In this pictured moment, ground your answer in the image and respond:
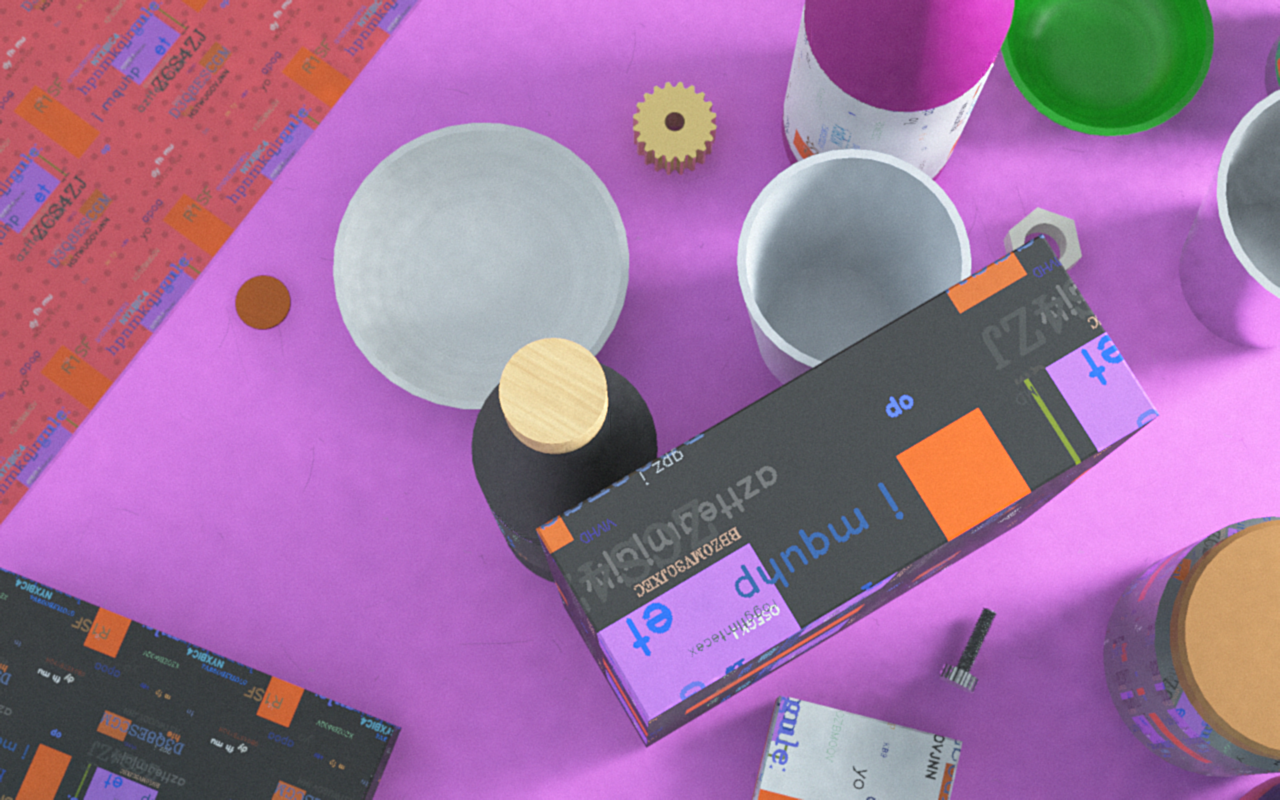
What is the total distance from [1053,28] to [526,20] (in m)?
0.211

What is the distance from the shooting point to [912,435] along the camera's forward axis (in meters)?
0.604

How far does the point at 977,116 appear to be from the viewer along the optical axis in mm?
858

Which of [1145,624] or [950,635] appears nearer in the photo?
[1145,624]

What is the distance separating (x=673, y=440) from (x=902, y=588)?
0.404 feet

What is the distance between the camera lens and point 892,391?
0.607 metres

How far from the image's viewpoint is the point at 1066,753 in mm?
810

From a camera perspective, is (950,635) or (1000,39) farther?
(950,635)

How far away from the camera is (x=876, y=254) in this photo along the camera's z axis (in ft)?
2.682

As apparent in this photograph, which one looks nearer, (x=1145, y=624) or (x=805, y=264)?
(x=1145, y=624)

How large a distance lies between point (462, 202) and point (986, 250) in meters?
0.207

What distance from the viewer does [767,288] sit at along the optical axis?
821 mm

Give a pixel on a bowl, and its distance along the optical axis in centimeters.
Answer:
(477, 258), 84.3 centimeters

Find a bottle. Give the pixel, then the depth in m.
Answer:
[555, 440], 0.599 m

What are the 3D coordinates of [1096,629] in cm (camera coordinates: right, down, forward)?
(17.3, 8.7, 81.9)

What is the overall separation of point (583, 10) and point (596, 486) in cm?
27.5

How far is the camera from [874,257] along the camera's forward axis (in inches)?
32.31

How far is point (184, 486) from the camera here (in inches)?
32.67

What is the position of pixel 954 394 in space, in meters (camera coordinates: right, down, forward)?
(0.089, -0.002, 0.607)
